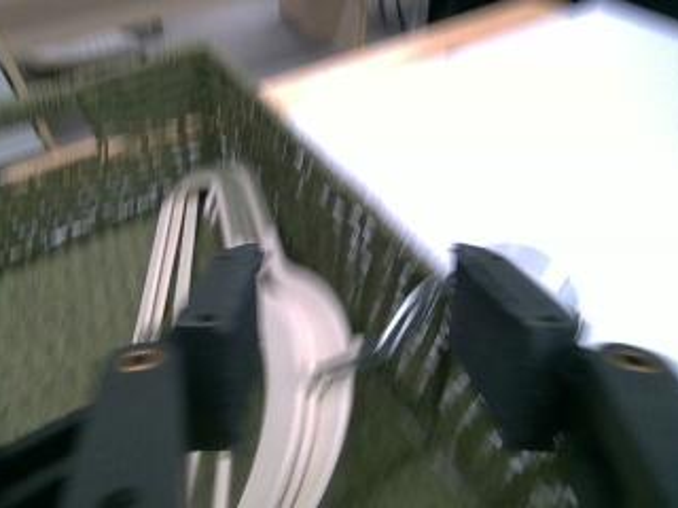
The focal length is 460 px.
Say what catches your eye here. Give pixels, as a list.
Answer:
- handles (299, 350)

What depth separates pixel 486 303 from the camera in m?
0.084

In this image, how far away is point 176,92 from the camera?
31.0 cm

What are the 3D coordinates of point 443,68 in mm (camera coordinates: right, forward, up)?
(119, 533, 212)

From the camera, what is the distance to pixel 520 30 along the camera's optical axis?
23.85 inches

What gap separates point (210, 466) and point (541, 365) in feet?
0.683

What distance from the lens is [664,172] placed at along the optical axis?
0.418 meters

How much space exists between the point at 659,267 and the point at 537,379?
336 mm

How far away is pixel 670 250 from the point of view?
0.356 metres

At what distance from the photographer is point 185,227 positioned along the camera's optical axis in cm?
34.2

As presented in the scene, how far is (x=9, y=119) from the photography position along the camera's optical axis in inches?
10.14

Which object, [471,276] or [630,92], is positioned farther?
[630,92]

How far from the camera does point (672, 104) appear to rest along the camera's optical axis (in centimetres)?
49.3

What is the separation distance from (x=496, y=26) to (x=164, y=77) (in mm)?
531

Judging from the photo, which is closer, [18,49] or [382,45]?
[18,49]

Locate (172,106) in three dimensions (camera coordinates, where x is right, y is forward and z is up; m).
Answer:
(-0.117, 0.316, 0.104)

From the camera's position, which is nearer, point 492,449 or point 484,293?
point 484,293

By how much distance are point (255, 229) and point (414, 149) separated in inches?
7.61
